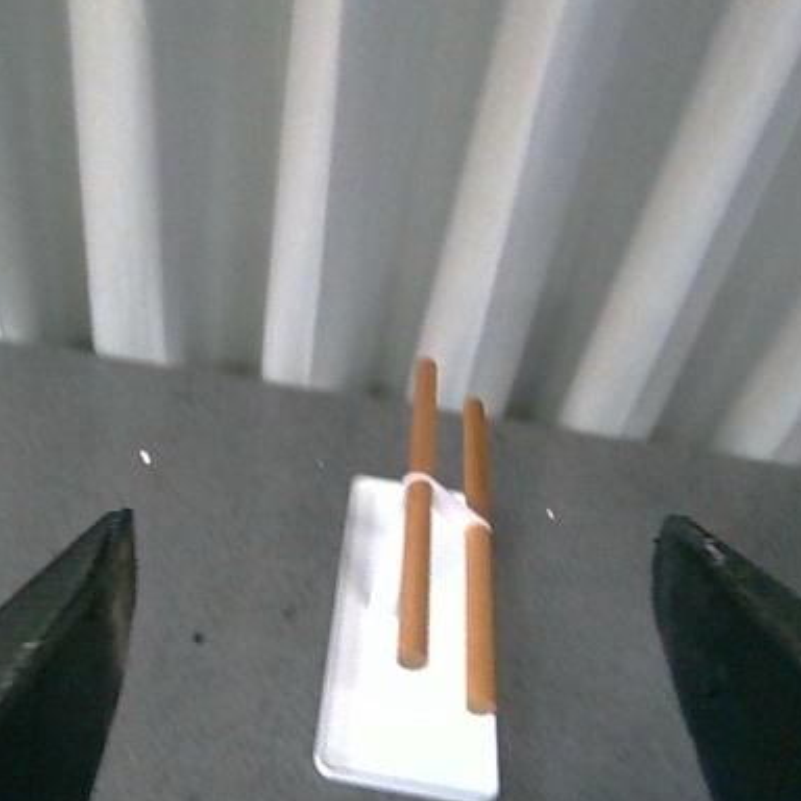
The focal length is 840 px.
Compute the up-down displacement of the tray at (366, 745) from the gripper's pointing axis in the gripper's own frame. Roughly is fine. Say it as you would aloud.
Thirty-three centimetres down
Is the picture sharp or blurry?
Somewhat blurry
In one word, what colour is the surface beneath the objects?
Grey
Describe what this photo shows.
Two orange-brown rods, held by a white piece that joins them, sit over a white rectangular base with rounded corners. The base rests on a dark grey surface with a few small specks on it, and a pale ridged wall or curtain stands behind. Dark gripper fingers show at the left and right edges.
What is the projected distance from the fingertips to the tray at (366, 745) along the approach direction? Roughly is fine. Say it as you would aloud.
Twenty-one centimetres
